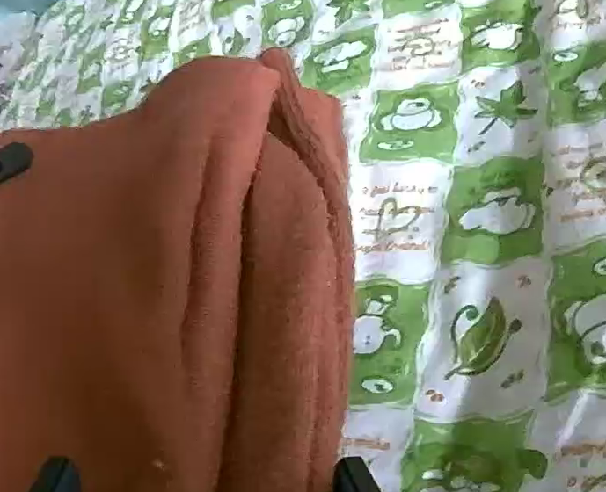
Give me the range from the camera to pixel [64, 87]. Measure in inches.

17

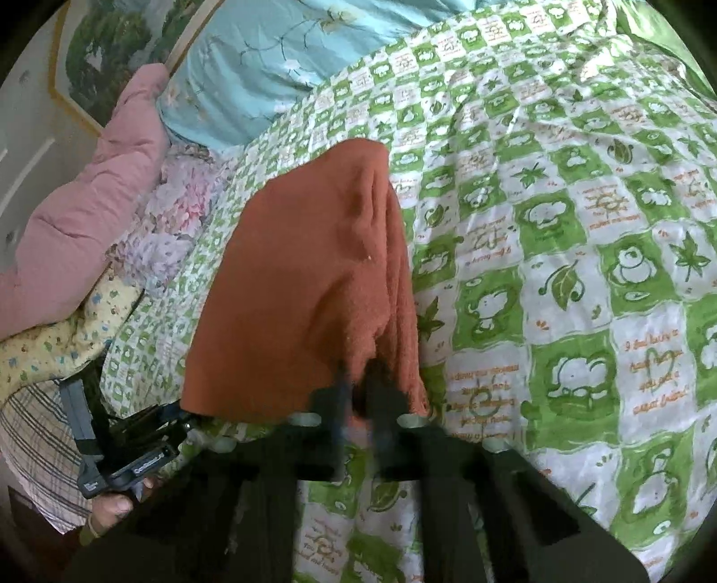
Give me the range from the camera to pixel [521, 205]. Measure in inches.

6

